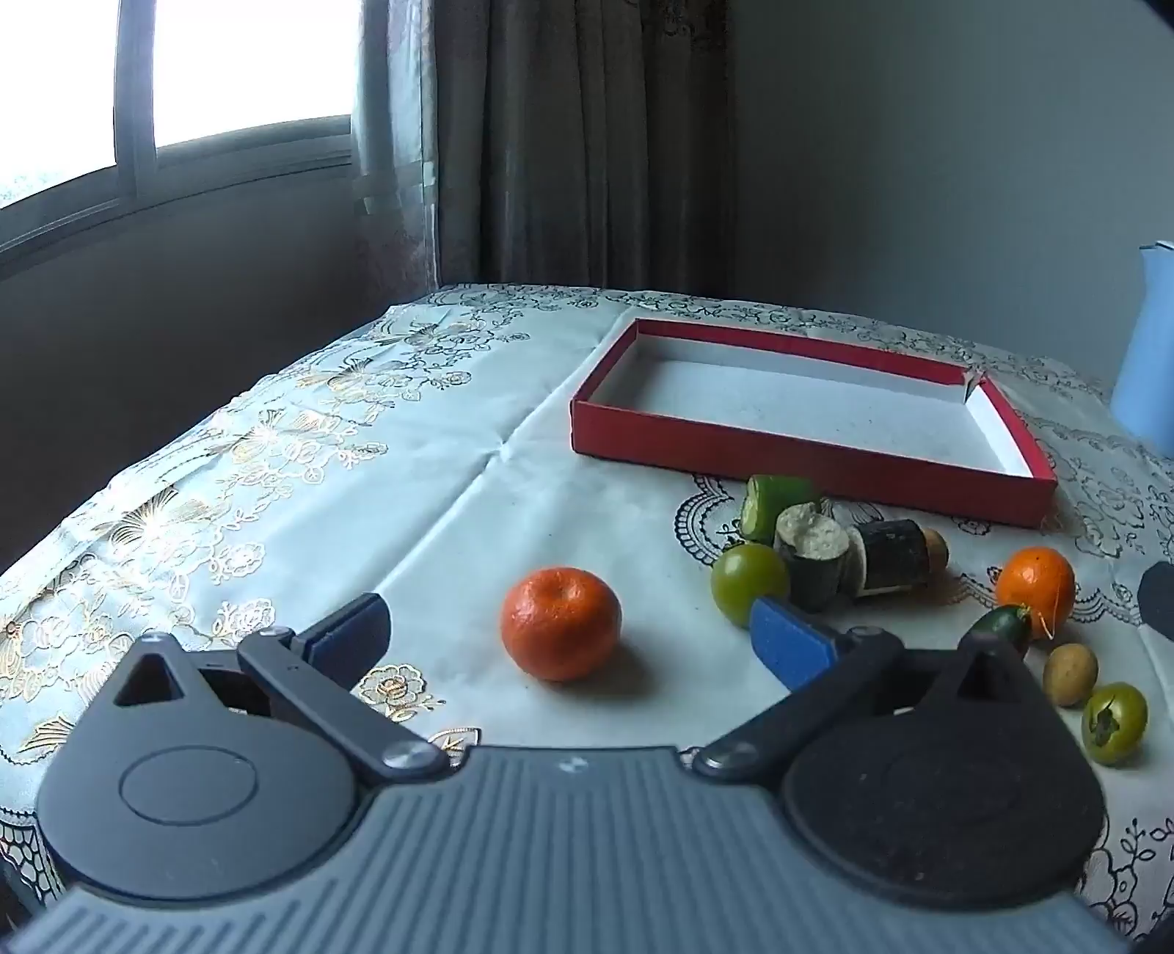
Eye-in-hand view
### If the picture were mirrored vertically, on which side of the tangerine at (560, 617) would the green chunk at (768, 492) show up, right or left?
Right

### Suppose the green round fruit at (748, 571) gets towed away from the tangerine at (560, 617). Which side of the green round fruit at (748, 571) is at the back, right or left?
Left

